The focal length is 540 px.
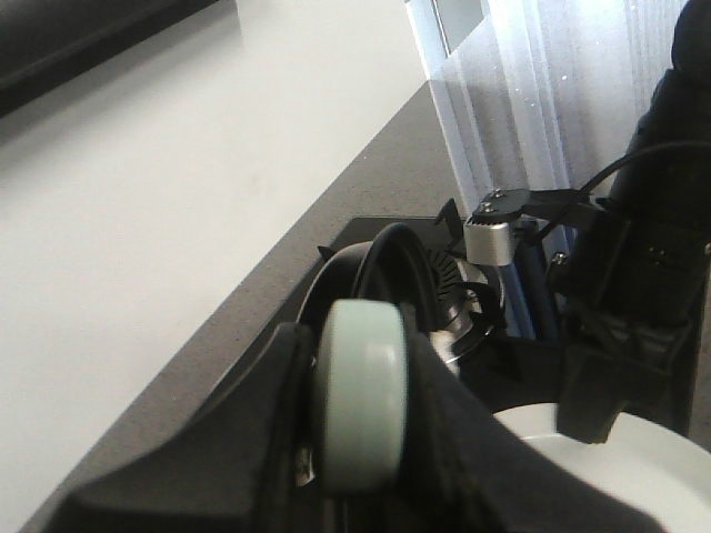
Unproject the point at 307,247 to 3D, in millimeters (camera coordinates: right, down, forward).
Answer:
(-68, 7, 749)

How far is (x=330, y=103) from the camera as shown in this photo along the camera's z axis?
2.789ft

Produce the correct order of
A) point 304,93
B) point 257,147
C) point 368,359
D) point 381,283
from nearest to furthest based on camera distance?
point 368,359
point 381,283
point 257,147
point 304,93

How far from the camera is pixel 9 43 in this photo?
42.9 cm

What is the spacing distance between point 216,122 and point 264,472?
65.1 cm

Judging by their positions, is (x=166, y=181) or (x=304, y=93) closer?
(x=166, y=181)

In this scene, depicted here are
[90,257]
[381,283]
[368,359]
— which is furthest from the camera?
[90,257]

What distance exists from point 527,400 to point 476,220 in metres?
0.193

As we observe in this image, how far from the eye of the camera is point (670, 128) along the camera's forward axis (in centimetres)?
26.7

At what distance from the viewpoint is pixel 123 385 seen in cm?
59.5

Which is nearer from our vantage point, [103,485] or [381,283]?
[103,485]

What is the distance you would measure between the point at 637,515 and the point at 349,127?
2.825ft

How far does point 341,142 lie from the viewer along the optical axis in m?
0.880

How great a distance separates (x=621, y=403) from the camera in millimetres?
295

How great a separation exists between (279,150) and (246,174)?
72 mm

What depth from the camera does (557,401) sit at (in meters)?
0.328

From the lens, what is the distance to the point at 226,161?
688 millimetres

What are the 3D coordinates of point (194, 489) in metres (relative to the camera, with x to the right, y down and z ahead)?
(-0.018, 0.027, 0.060)

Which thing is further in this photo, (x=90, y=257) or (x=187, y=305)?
(x=187, y=305)

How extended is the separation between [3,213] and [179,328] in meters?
0.229

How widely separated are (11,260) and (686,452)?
1.775ft

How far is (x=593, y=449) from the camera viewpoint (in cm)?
32.2

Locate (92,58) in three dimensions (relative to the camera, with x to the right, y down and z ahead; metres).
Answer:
(-0.229, -0.159, 0.476)
